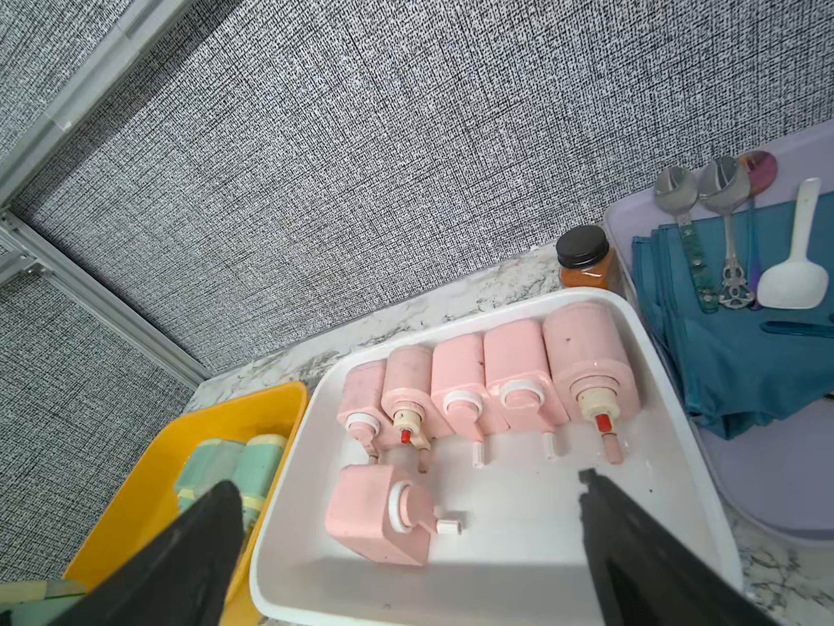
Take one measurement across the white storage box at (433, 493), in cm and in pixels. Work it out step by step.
Real size ≈ 36.2 cm
Edges: (259, 538), (690, 429)
Size in pixels = √((690 − 259)² + (538 − 429)²) = 445 px
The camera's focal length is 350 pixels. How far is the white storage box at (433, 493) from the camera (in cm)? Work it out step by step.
Distance from the camera = focal length × real size / size in pixels = 350 × 36.2 / 445 = 28.5 cm
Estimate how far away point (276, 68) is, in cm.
47.1
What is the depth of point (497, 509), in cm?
30.6
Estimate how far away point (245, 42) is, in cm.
45.8
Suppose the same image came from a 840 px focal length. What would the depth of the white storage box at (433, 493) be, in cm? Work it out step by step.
Distance from the camera = focal length × real size / size in pixels = 840 × 36.2 / 445 = 68.3 cm
